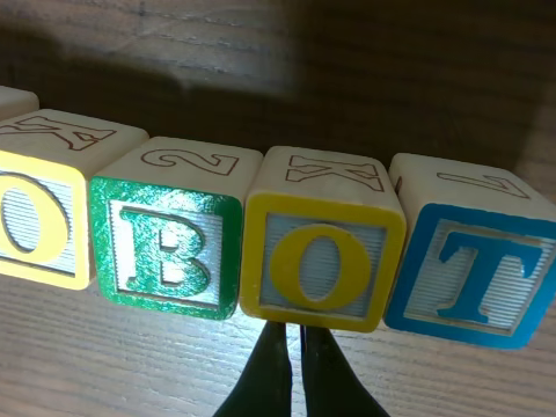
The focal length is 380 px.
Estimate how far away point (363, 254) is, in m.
0.07
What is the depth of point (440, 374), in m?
0.12
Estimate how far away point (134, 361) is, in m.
0.13
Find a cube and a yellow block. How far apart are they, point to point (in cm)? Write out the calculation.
Cube: pixel (495, 241), depth ~ 6.8 cm
Yellow block: pixel (313, 313), depth ~ 7.7 cm
Gap across the image ~ 3.6 cm
Depth gap = 7.7 - 6.8 = 0.9 cm
Distance = sqrt(gap across the image**2 + depth gap**2) = sqrt(3.6**2 + 0.9**2) = 3.7 cm
